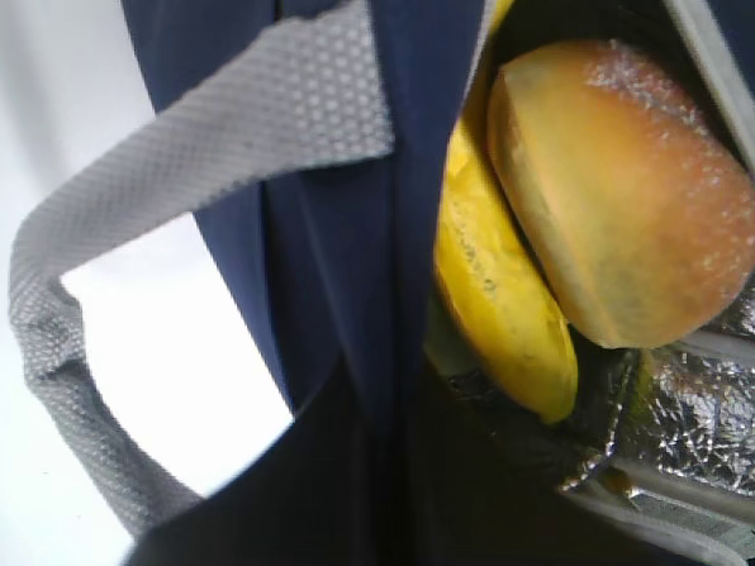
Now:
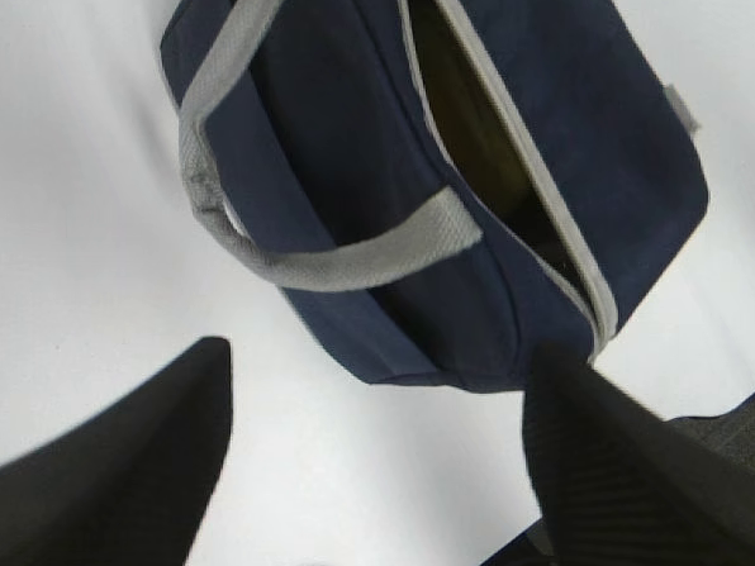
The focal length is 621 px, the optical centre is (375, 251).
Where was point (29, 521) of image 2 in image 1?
on the gripper
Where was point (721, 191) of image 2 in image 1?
out of view
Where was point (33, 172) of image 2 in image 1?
out of view
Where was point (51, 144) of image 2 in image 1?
out of view
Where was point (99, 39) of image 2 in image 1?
out of view
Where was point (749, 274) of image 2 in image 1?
out of view
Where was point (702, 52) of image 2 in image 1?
out of view
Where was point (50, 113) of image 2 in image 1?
out of view
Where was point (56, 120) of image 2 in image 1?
out of view
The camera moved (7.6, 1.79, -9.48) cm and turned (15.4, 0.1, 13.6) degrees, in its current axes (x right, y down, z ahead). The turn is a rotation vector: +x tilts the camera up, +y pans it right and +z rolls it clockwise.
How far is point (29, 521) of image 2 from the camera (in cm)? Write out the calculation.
Match in image 1: it moves with the camera, so can't triangulate
Depth by eye ≈ 6.3 cm
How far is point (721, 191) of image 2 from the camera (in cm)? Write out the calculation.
Match in image 1: out of view, so can't triangulate
Depth by eye ≈ 45.8 cm
